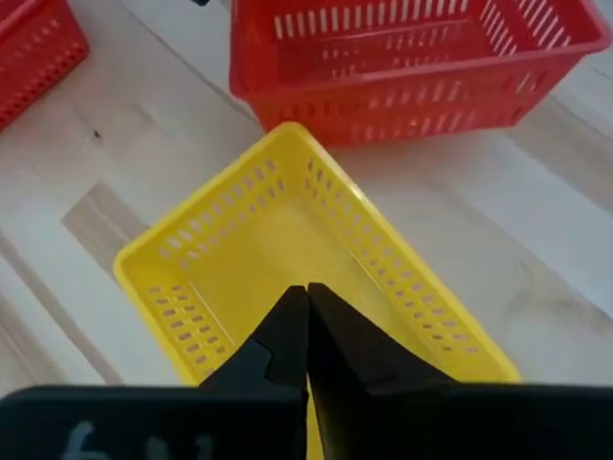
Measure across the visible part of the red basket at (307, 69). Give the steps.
Physical size ≈ 14.1 cm
Opposite edges: (230, 72), (567, 72)
Size in pixels = 567 − 230 = 337 px
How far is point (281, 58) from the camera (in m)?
0.264
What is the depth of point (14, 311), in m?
0.268
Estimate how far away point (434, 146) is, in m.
0.245
